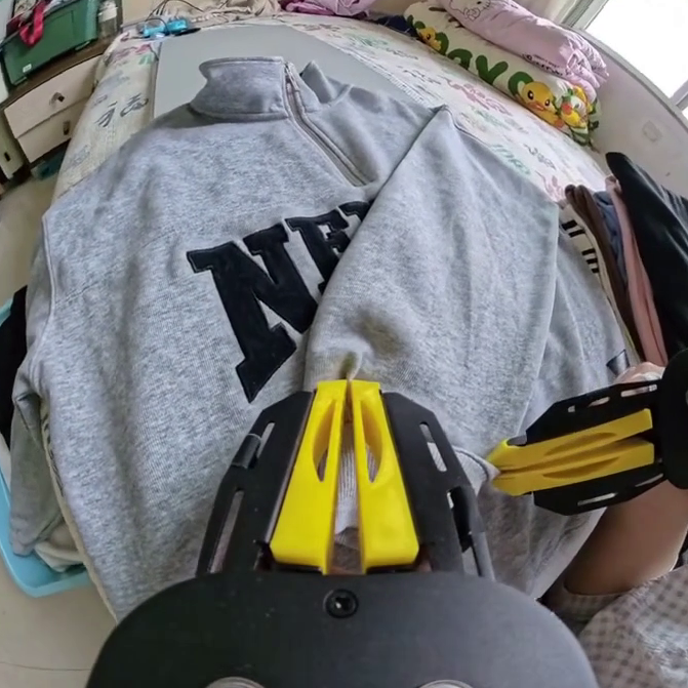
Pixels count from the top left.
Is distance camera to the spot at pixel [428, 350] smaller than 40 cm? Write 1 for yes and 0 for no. 1
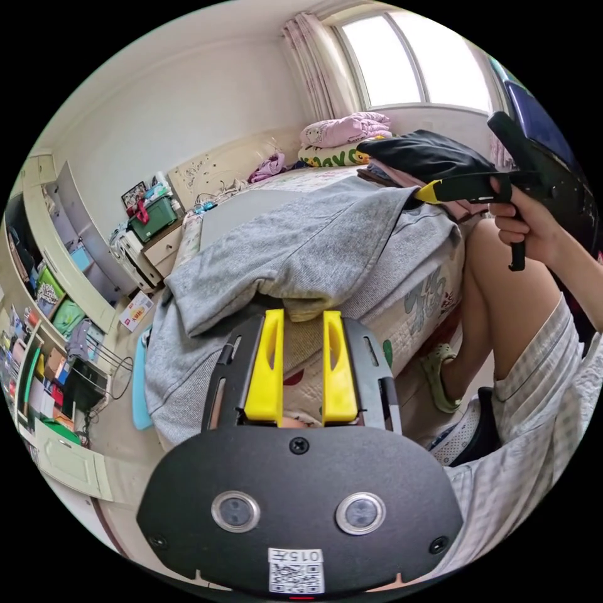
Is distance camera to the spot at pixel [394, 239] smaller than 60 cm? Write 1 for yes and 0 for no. 1
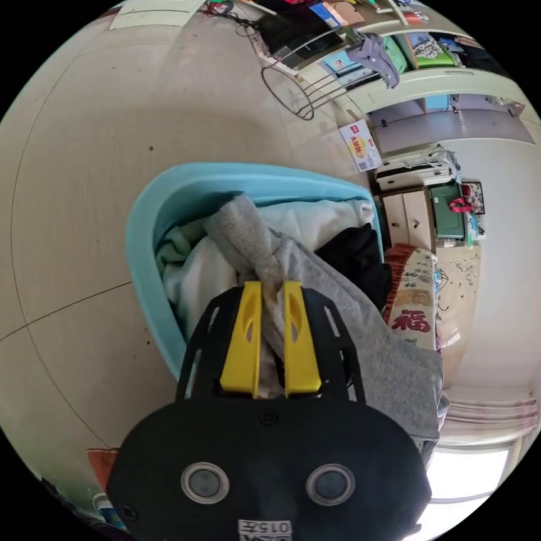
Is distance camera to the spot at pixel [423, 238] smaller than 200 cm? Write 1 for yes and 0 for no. 1
